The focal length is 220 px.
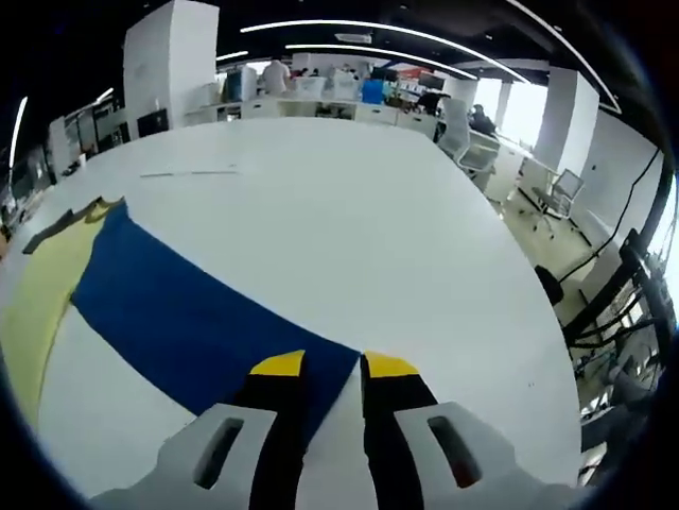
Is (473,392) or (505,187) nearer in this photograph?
(473,392)

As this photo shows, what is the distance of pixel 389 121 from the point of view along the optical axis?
1.802 meters

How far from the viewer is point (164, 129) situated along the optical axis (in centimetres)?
178.6

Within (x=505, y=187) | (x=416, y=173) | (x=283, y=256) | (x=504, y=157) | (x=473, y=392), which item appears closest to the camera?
(x=473, y=392)

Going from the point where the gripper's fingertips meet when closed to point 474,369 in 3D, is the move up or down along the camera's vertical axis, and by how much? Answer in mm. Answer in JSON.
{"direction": "down", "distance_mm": 26}

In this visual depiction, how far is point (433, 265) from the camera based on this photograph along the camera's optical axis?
0.659 feet

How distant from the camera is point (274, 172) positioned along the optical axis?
1.101 feet

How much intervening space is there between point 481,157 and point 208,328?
215.8 centimetres

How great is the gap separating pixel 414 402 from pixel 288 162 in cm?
39.6

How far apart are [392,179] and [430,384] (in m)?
0.308

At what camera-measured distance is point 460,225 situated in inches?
10.19

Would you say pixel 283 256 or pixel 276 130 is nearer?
pixel 283 256

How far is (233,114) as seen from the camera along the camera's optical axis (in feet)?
10.541

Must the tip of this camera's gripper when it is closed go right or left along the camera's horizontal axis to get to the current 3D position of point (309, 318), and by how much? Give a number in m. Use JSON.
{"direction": "left", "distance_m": 0.029}

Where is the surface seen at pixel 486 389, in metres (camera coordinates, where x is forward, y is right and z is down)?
(0.111, 0.107, 0.094)

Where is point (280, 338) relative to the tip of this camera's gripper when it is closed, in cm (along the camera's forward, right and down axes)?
(1.0, -4.7, -0.1)

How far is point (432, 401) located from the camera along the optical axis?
0.063 m

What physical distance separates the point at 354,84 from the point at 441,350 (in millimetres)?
2372

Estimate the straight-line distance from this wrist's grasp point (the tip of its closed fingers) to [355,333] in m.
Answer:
0.020

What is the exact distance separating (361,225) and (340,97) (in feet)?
7.261

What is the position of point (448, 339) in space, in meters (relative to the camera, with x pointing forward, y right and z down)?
(0.143, 0.084, 0.062)

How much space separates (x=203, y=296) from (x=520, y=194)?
4.135 m

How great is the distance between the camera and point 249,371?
11.8 centimetres

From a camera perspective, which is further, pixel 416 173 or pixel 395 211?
pixel 416 173

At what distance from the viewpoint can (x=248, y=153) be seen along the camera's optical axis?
411 mm

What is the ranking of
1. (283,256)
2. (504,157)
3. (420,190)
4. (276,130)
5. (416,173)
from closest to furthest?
(283,256)
(420,190)
(416,173)
(276,130)
(504,157)

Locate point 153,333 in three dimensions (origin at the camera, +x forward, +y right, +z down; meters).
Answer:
(0.123, -0.139, 0.059)
